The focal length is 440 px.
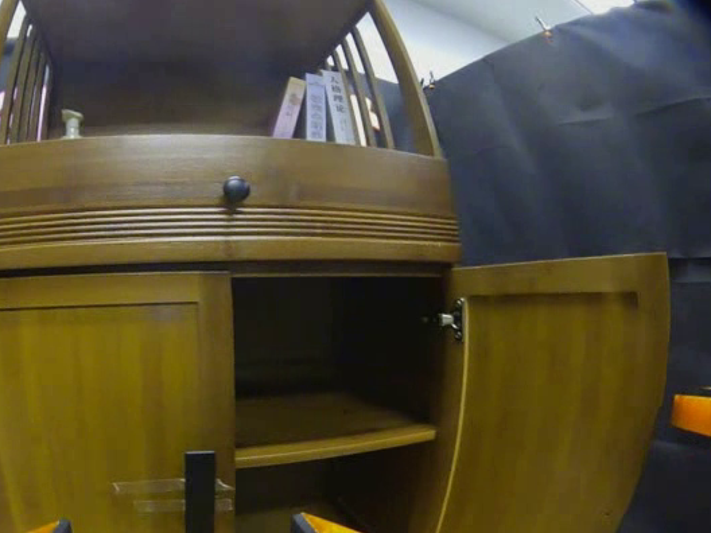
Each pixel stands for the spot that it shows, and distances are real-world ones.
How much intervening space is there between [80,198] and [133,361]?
17.4 centimetres

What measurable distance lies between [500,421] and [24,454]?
0.462 metres

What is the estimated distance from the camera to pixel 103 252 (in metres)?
0.316

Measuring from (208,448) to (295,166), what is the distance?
0.321 m

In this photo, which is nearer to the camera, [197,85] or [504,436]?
[504,436]

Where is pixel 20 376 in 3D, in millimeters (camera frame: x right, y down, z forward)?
(-277, 100, 270)

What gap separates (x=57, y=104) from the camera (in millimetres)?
587

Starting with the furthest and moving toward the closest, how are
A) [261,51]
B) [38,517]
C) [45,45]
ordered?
[261,51]
[45,45]
[38,517]

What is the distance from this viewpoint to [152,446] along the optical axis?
0.322 metres

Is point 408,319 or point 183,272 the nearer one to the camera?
point 183,272

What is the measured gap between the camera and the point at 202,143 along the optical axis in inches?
14.91

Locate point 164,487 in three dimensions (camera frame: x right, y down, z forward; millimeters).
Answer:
(-164, 235, 322)

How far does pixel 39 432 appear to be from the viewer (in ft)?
0.888

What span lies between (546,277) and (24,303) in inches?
18.11

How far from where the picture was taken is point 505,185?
3.513ft

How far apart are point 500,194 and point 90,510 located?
1119 mm

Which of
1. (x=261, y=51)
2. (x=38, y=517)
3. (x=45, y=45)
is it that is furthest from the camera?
(x=261, y=51)

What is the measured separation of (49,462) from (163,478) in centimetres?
11.2

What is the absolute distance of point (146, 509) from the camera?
310 millimetres

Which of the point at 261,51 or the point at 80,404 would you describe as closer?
the point at 80,404

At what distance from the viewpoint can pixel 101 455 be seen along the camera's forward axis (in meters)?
0.297

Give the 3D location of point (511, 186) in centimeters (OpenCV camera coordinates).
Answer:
(41.8, -24.0, 106.0)

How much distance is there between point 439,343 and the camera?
0.488 meters
